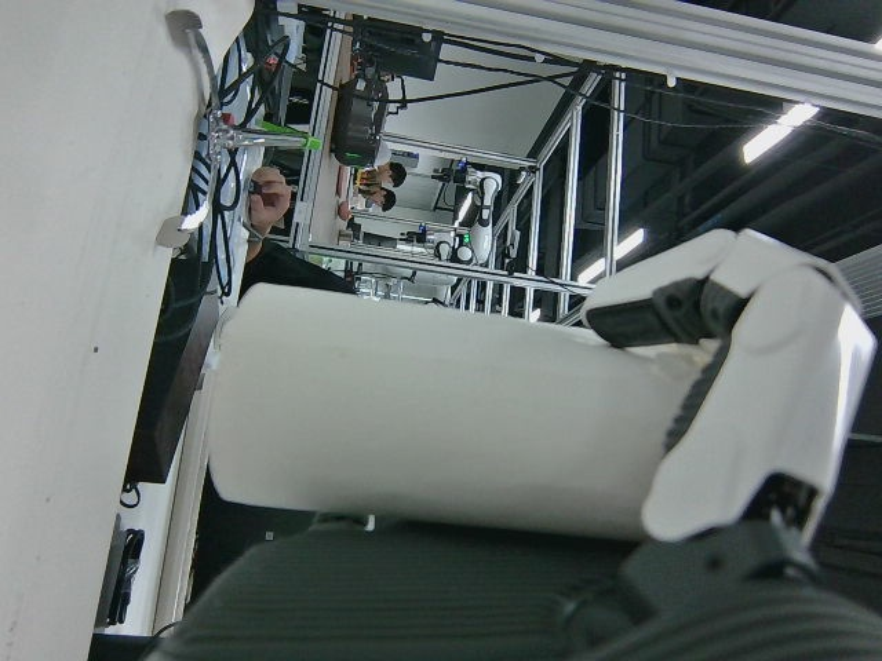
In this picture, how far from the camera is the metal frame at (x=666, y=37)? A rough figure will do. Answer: That's 58 cm.
